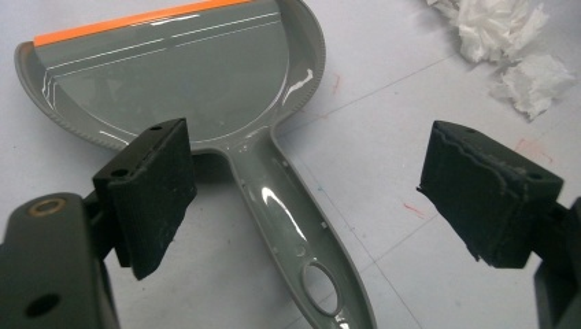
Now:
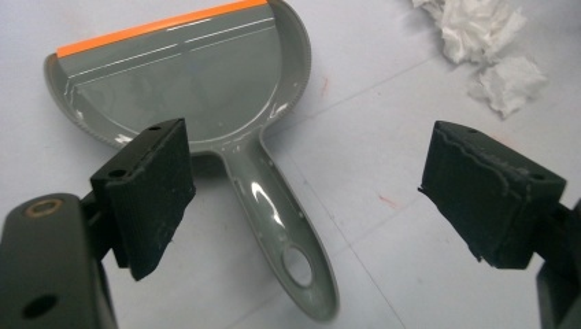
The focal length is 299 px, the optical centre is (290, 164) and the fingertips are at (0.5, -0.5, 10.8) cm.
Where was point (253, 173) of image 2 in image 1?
[263, 174]
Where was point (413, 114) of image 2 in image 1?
[433, 115]
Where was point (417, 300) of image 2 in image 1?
[456, 327]
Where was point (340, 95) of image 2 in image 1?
[354, 93]
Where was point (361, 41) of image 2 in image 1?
[373, 39]
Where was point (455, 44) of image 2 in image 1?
[474, 42]
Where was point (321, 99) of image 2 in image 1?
[333, 97]
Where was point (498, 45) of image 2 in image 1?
[520, 43]
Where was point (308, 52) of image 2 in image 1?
[322, 47]
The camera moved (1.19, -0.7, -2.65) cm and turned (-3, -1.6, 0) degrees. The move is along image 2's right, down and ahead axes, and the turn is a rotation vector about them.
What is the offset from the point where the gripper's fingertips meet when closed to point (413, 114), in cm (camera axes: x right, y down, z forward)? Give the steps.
Same point in image 1: (433, 115)
Lens distortion: small
Without the rotation = (433, 115) rotated by (3, 1.6, 0) degrees = (445, 98)
Shift in x = 445 - 413 = 32 px
Pixels from centre = 445 - 290 = 155 px
Depth = (focal length · move right - pixels from centre · move ahead) / shift = (299 · 1.19 - 155 · (-2.65)) / 32 = (355.81 - (-410.75)) / 32 = 766.56 / 32 = 24.0 cm
Right of the camera = (x - centre x) · depth / focal length = (413 - 290) · 24.0 / 299 = 9.9 cm
Down from the camera = (y - centre y) · depth / focal length = (114 - 164) · 24.0 / 299 = -4.0 cm
From the fingertips = (right, down, depth) - fingertips = (9.9, -4.0, 24.0) - (0.5, -0.5, 10.8) = (9.4, -3.5, 13.2) cm
Is that point where the fingertips would close? no
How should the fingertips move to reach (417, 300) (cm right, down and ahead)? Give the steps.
Same point in image 1: (456, 327)
Lens distortion: small
Without the rotation = (456, 327) rotated by (3, 1.6, 0) degrees = (462, 310)
Shift in x = 462 - 417 = 45 px
Pixels from centre = 462 - 290 = 172 px
Depth = (focal length · move right - pixels from centre · move ahead) / shift = (299 · 1.19 - 172 · (-2.65)) / 45 = (355.81 - (-455.8)) / 45 = 811.61 / 45 = 18.0 cm
Right of the camera = (x - centre x) · depth / focal length = (417 - 290) · 18.0 / 299 = 7.6 cm
Down from the camera = (y - centre y) · depth / focal length = (300 - 164) · 18.0 / 299 = 8.2 cm
From the fingertips = (right, down, depth) - fingertips = (7.6, 8.2, 18.0) - (0.5, -0.5, 10.8) = (7.1, 8.7, 7.2) cm
Is that point where the fingertips would close? no
